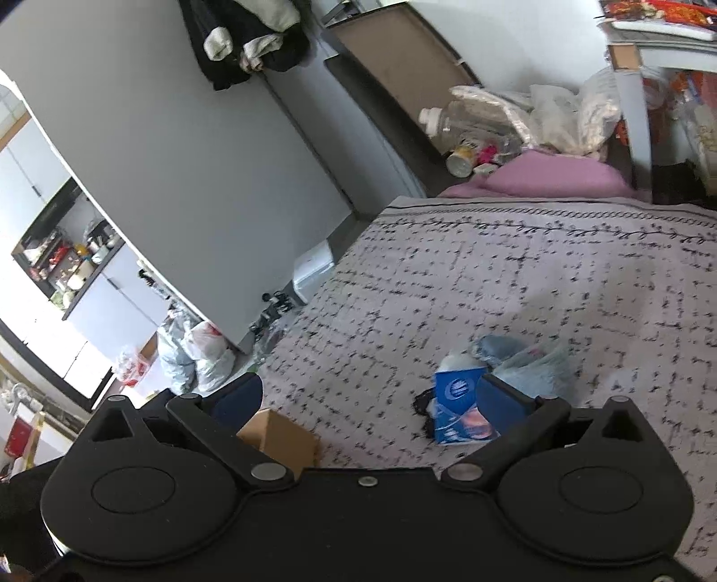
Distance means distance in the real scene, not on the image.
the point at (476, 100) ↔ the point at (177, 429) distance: 676 millimeters
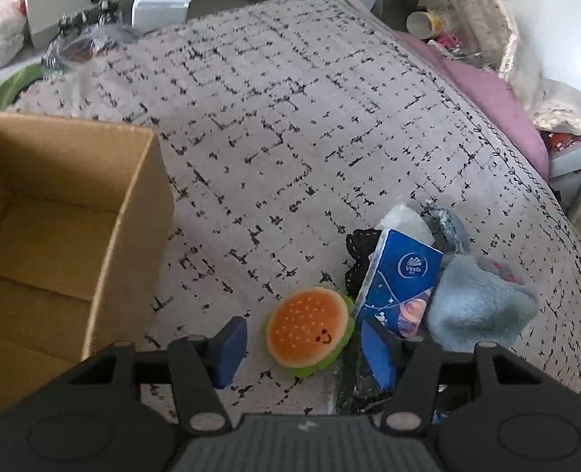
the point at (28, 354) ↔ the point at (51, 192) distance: 115 millimeters
